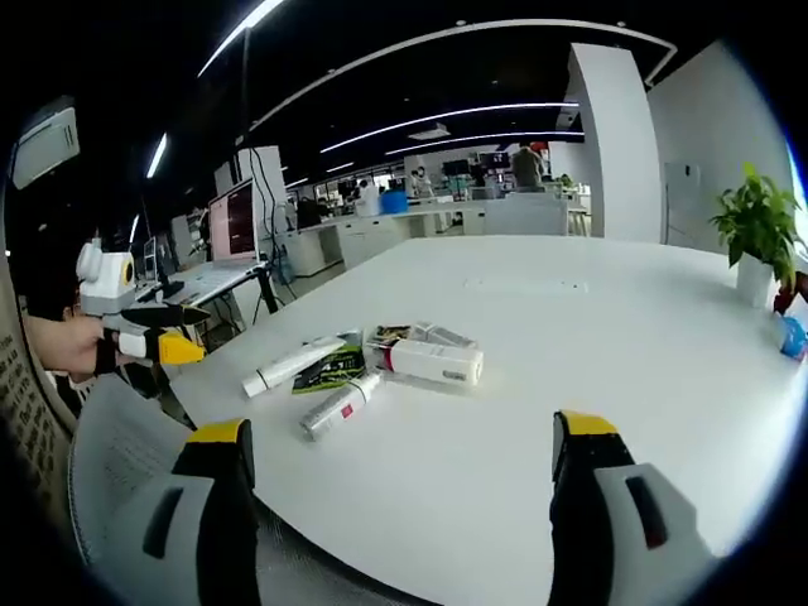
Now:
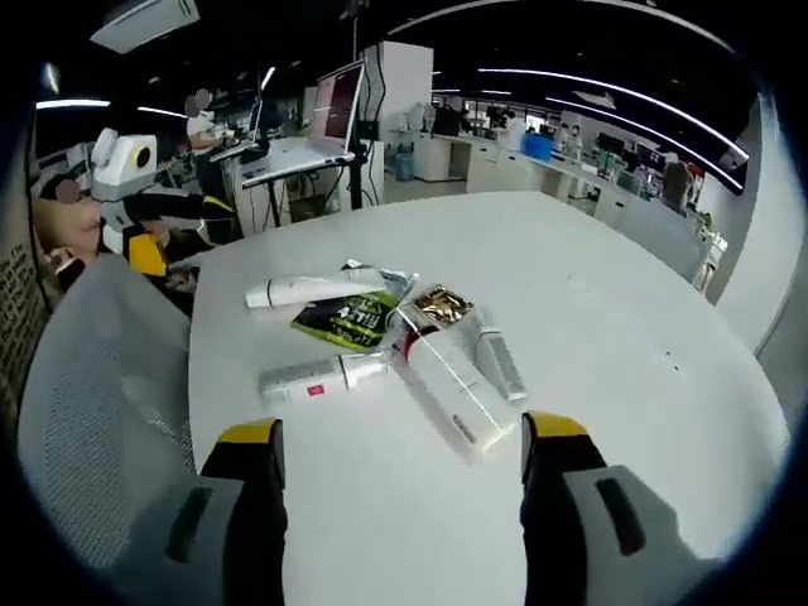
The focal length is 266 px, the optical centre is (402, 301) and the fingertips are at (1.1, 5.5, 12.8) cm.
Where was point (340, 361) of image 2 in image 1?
[351, 383]
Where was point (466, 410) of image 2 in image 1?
[447, 365]
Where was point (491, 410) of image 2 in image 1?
[461, 357]
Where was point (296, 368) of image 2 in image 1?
[325, 402]
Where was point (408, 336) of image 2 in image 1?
[384, 352]
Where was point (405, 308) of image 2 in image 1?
[369, 342]
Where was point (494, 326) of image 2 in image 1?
[431, 324]
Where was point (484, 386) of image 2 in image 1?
[448, 348]
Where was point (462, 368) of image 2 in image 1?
[428, 348]
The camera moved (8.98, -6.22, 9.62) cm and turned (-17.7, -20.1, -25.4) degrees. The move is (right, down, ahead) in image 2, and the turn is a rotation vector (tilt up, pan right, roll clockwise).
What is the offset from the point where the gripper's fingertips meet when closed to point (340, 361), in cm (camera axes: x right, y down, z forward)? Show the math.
In image 1: (351, 383)
Lens distortion: small
With the camera's turn undone = (351, 383) rotated by (17.7, 20.1, 25.4) degrees = (432, 292)
Parallax in x = 432 − 340 = 92 px
Pixels from centre = 432 − 402 = 30 px
Depth = (focal length × move right − pixels from centre × move ahead) ÷ parallax = (266 × 8.98 − 30 × 9.62) ÷ 92 = (2388.68 − 288.6) ÷ 92 = 2100.08 ÷ 92 = 22.8 cm
Right of the camera ≈ -5.5 cm
Down from the camera ≈ 5.3 cm
From the fingertips = (right, down, depth) − fingertips = (-5.5, 5.3, 22.8) − (1.1, 5.5, 12.8) = (-6.6, -0.2, 10.0) cm
Between the fingers? no
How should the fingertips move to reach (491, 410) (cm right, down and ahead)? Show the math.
In image 1: (461, 357)
Lens distortion: too large to triangulate
Estimated depth ≈ 18.6 cm
Right of the camera ≈ 6.9 cm
Down from the camera ≈ 8.5 cm
From the fingertips = (right, down, depth) − fingertips = (6.9, 8.5, 18.6) − (1.1, 5.5, 12.8) = (5.8, 3.0, 5.8) cm
Between the fingers? no
